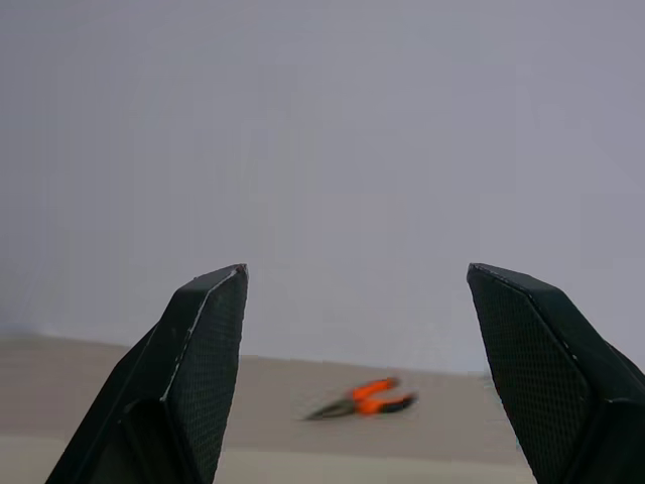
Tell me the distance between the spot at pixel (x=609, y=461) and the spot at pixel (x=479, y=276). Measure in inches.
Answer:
That's roughly 1.8 inches.
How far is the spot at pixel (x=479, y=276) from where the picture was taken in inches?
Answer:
3.8 inches from the camera.
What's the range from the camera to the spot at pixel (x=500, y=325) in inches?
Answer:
Looks like 3.4 inches.
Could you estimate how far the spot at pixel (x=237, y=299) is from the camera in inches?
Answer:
Maybe 3.7 inches.
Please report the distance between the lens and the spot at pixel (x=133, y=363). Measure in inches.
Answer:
I'd say 2.5 inches.
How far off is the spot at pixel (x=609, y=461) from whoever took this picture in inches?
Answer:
Maybe 2.3 inches.
